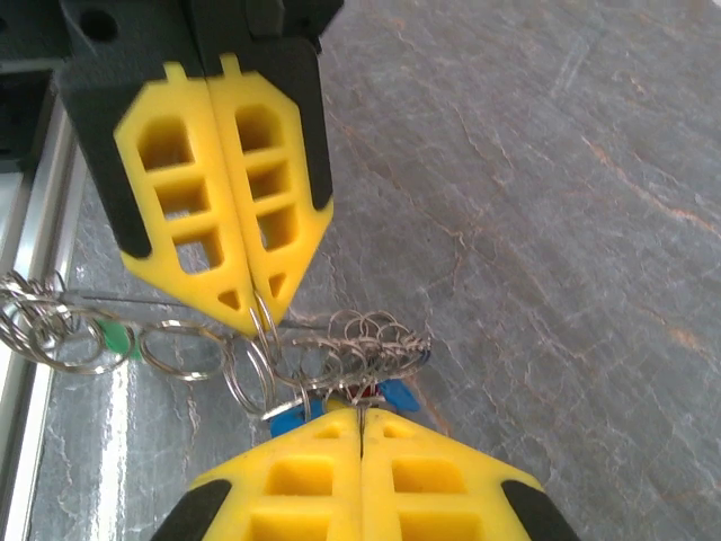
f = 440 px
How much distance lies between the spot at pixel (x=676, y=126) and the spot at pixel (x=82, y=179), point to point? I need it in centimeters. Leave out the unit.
49.1
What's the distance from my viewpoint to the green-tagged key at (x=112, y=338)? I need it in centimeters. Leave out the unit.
23.3
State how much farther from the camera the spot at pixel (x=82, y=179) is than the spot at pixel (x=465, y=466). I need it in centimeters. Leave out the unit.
22.7
